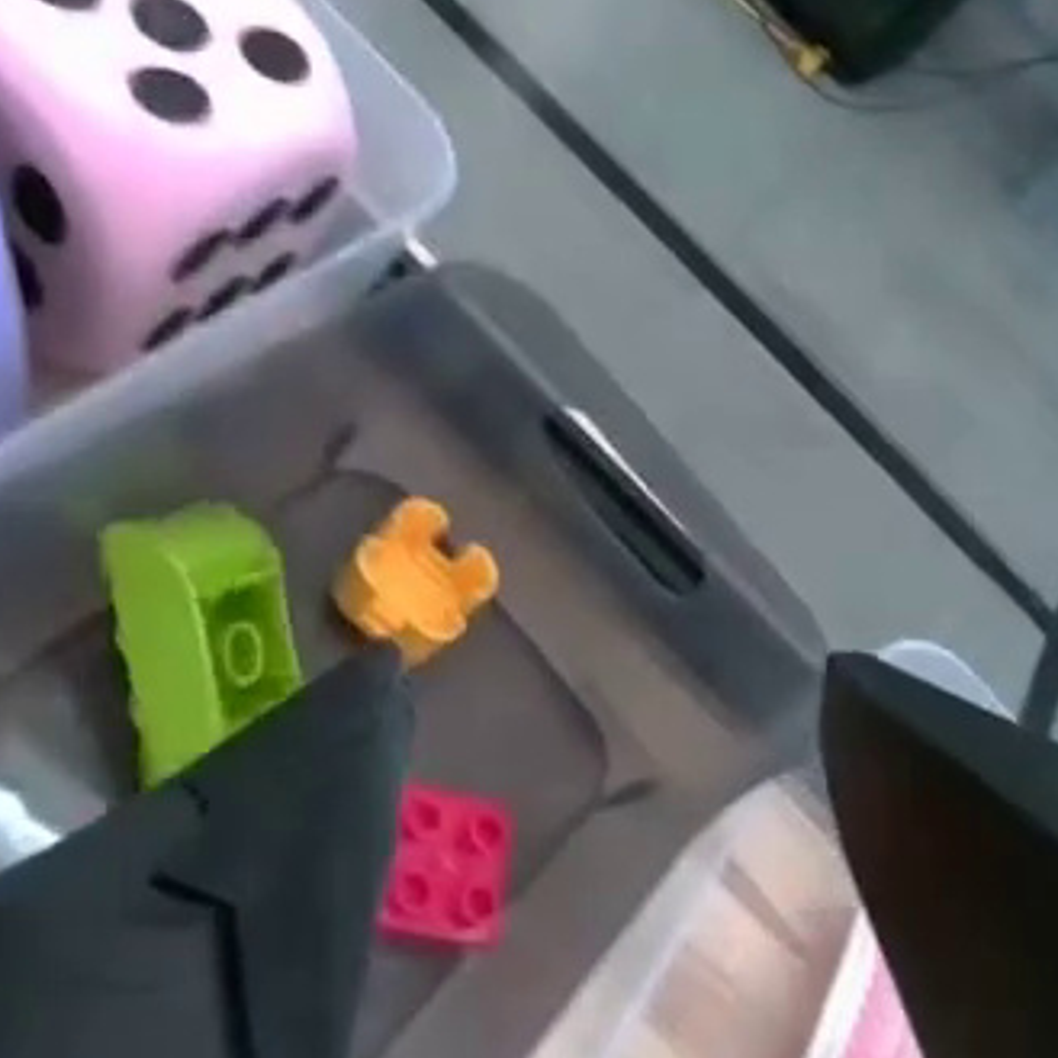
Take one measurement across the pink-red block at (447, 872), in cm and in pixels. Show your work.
Physical size: about 3.4 cm
Edges: (435, 945), (461, 793)
Size in the image = sqrt((461 - 435)^2 + (945 - 793)^2) = 154 px
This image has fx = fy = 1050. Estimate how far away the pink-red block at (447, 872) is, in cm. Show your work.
Distance from the camera = focal length * physical size / size in the image = 1050 * 3.4 / 154 = 23.2 cm
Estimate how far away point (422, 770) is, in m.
0.270
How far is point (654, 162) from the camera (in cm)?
201.1
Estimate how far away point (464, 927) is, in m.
0.238
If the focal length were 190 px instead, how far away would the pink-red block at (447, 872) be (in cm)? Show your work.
Distance from the camera = focal length * physical size / size in the image = 190 * 3.4 / 154 = 4.2 cm
